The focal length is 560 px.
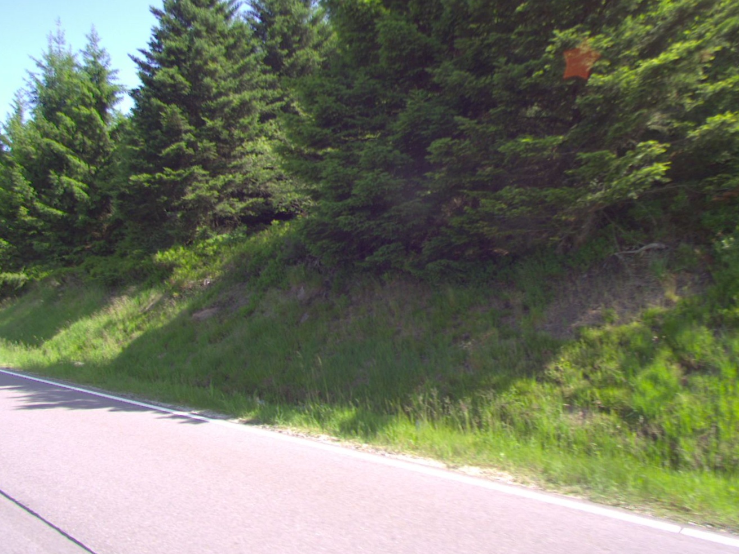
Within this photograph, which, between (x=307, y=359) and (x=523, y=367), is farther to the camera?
(x=307, y=359)

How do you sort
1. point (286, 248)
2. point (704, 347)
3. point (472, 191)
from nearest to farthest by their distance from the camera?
point (704, 347), point (472, 191), point (286, 248)

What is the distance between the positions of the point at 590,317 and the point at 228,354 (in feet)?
24.5

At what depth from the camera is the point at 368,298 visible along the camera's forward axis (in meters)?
11.4

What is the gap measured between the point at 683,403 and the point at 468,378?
2778mm

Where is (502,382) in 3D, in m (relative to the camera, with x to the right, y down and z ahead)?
(1.83, 1.41, 7.68)

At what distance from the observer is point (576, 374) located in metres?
7.26

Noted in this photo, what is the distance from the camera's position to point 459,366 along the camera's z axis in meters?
8.49

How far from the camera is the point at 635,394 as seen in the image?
262 inches

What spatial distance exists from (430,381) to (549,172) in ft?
12.9

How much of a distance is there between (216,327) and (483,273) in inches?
281

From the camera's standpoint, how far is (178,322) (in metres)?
15.0

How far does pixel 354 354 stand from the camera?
10.0 m

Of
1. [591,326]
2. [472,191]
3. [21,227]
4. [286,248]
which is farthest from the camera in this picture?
[21,227]

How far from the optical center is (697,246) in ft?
27.0

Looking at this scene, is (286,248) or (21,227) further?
(21,227)

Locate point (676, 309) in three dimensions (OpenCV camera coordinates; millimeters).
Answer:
(4053, 419, 7416)

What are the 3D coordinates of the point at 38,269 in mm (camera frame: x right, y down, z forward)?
(-16696, -385, 28372)

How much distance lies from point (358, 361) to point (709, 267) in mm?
5511

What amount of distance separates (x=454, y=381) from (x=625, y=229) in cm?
360

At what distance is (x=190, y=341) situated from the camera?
13.9 meters

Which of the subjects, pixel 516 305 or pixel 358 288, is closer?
pixel 516 305

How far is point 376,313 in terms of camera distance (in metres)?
10.8
